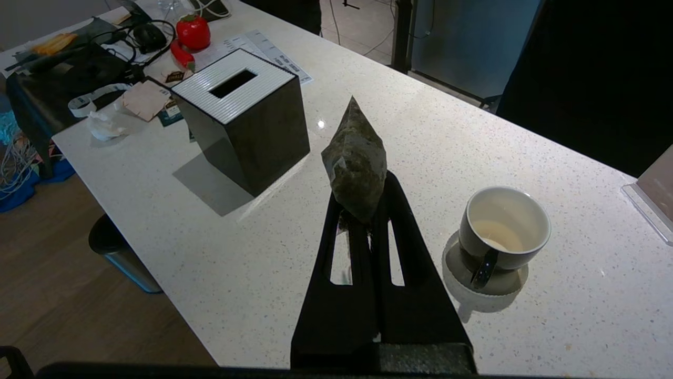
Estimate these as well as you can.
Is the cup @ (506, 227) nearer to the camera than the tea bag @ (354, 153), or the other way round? The tea bag
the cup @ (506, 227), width 10.1 centimetres
